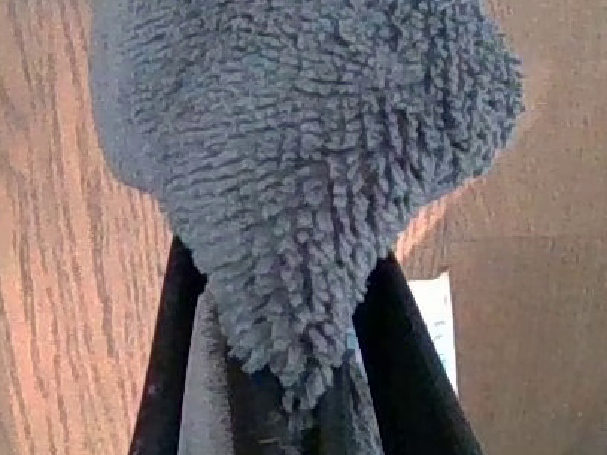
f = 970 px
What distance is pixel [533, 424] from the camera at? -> Pixel [533, 424] is at a depth of 55.2 cm.
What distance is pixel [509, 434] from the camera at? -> Pixel [509, 434] is at a depth of 55.4 cm.
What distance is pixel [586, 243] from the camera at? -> Pixel [586, 243] is at a depth of 51.4 cm.
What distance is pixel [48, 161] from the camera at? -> Pixel [48, 161] is at a depth of 46.4 cm.
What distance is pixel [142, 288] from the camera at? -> Pixel [142, 288] is at a depth of 49.6 cm.
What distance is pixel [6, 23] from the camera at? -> Pixel [6, 23] is at a depth of 43.6 cm.
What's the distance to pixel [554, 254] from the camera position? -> Pixel [554, 254] has a depth from the camera of 51.5 cm.
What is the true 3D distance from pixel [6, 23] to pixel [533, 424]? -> Straight-line distance, pixel [6, 23] to pixel [533, 424]: 35.0 cm.
